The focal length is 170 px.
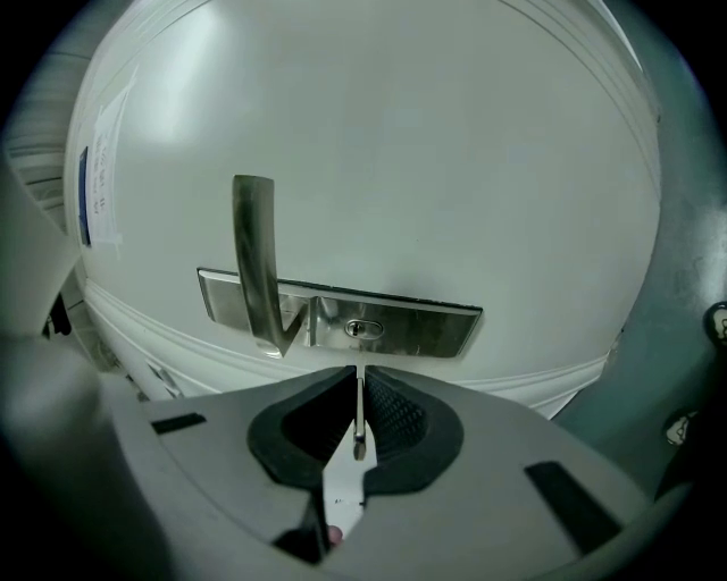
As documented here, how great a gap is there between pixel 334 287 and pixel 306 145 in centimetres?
12.6

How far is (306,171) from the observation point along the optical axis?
122 millimetres

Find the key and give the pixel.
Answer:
[359, 427]

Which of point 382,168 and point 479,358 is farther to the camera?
point 479,358

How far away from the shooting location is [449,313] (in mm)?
164

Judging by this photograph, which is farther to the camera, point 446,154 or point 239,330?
point 239,330

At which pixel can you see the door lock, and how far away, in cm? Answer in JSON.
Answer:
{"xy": [365, 330], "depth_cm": 17.0}

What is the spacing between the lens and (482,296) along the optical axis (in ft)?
0.533

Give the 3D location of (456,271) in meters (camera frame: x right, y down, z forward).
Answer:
(0.089, -0.012, 0.153)

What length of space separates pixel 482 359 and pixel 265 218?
288 mm

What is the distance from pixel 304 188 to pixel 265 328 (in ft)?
0.370

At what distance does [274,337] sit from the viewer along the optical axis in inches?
4.54

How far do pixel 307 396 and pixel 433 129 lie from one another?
0.193m

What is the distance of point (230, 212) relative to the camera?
13.4cm

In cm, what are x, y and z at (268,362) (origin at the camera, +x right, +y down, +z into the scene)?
(-13.1, 10.9, 21.2)

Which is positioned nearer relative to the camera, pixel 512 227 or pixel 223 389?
pixel 512 227

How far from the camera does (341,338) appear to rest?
17.5 centimetres

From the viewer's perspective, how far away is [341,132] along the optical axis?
0.108 m

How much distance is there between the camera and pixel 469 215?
131 mm
